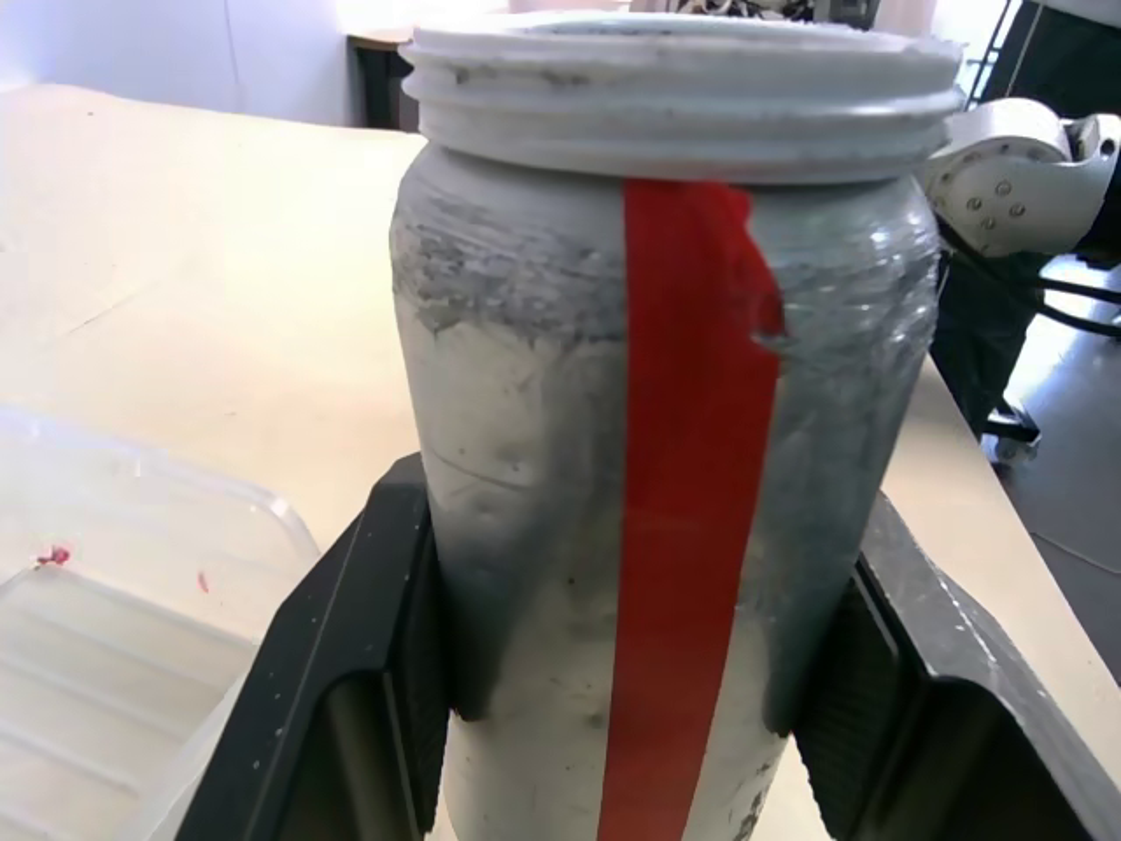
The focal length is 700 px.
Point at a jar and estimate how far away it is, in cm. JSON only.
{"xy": [508, 486], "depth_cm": 5.7}
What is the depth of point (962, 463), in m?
0.266
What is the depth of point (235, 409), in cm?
25.0
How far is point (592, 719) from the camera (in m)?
0.067
